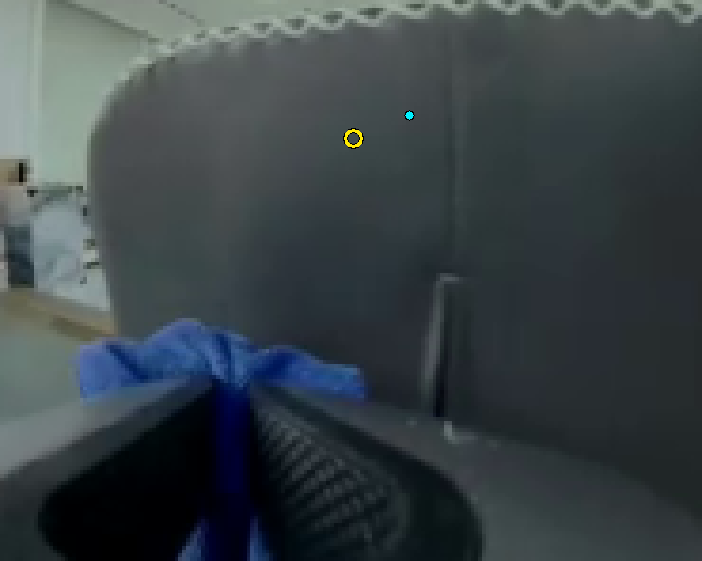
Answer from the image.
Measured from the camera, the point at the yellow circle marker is 4.7 in away.
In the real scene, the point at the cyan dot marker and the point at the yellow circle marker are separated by 0.7 in, point to point.
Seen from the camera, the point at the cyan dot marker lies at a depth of 4.5 in.
